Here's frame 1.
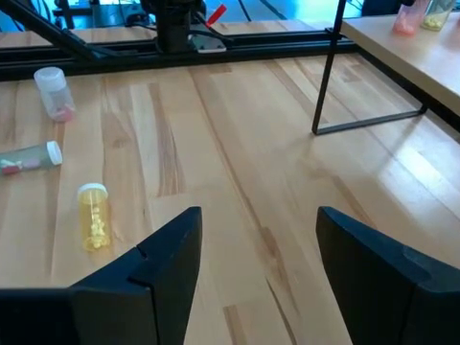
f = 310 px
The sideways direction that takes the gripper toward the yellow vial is left.
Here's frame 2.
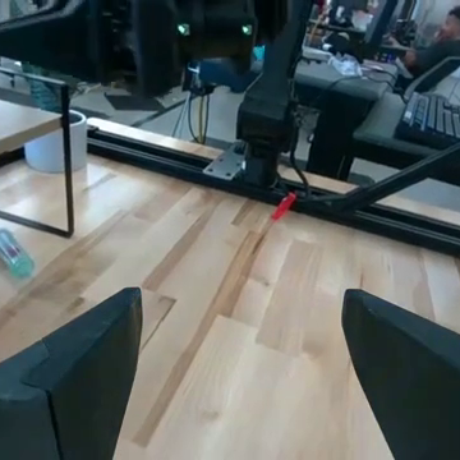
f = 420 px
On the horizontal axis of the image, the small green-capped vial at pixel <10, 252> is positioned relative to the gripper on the left.
